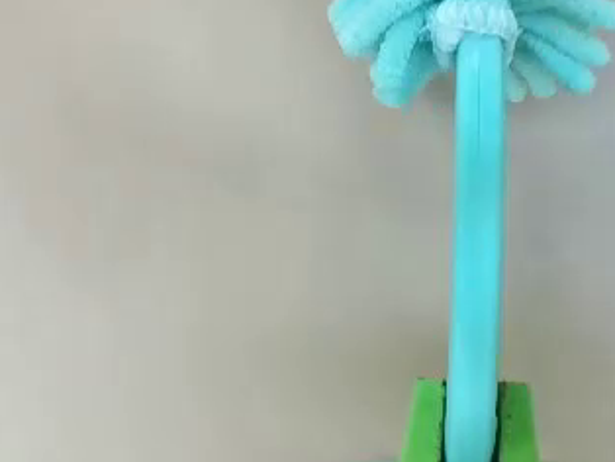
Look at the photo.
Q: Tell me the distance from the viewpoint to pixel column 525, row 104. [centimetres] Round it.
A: Pixel column 525, row 104 is at a depth of 28 cm.
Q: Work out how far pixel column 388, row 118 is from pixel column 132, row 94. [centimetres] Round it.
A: Taking depth into account, pixel column 388, row 118 and pixel column 132, row 94 are 14 cm apart.
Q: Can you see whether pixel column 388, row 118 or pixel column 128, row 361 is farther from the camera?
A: Of the pair pixel column 388, row 118 and pixel column 128, row 361, the one farther out is pixel column 128, row 361.
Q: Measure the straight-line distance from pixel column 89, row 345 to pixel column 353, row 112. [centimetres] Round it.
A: The vector from pixel column 89, row 345 to pixel column 353, row 112 has a length of 19 cm.
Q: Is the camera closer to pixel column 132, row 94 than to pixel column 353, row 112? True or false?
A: false
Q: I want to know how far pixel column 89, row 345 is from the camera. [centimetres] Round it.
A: From the lens, pixel column 89, row 345 is about 38 cm away.
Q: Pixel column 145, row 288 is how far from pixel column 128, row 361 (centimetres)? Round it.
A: The real-world distance between pixel column 128, row 361 and pixel column 145, row 288 is approximately 4 cm.
